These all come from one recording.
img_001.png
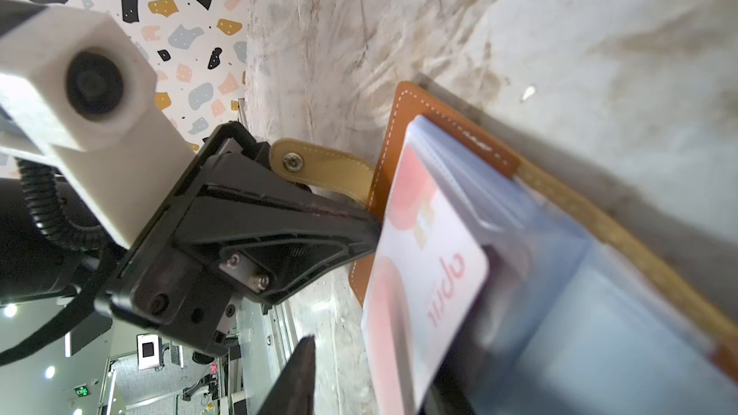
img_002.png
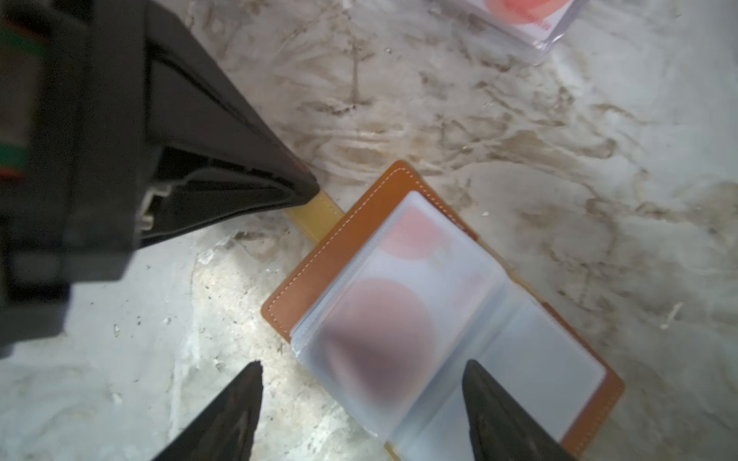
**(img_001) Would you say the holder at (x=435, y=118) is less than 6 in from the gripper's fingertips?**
yes

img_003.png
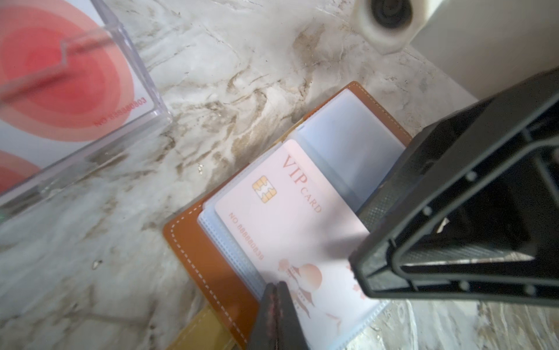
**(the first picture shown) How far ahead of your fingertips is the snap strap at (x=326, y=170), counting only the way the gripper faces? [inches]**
That'd be 2.9 in.

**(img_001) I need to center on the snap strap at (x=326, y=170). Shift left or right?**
I'm going with left.

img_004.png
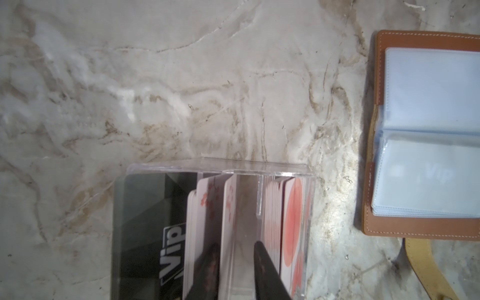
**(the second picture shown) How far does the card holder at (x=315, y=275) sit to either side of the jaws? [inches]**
It's 0.9 in left.

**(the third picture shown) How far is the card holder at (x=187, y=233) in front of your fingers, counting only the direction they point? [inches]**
0.8 in in the pointing direction.

